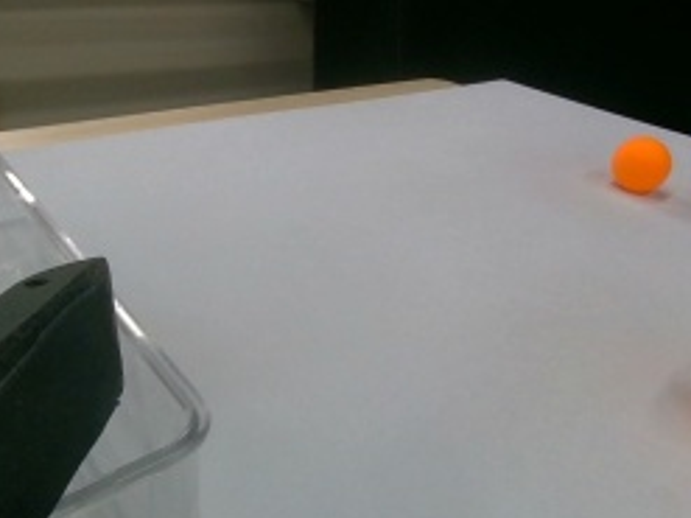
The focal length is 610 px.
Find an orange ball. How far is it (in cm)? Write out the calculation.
Location: (642, 163)
Endpoints: (616, 151), (668, 177)
Span in the image = sqrt((668 - 616)^2 + (177 - 151)^2) = 58 px
Actual span ≈ 4.0 cm
Depth = focal length * actual span / span in the image = 610 * 4.0 / 58 = 42.1 cm
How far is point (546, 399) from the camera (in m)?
0.235
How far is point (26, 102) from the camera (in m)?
1.428
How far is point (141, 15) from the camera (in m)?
1.515
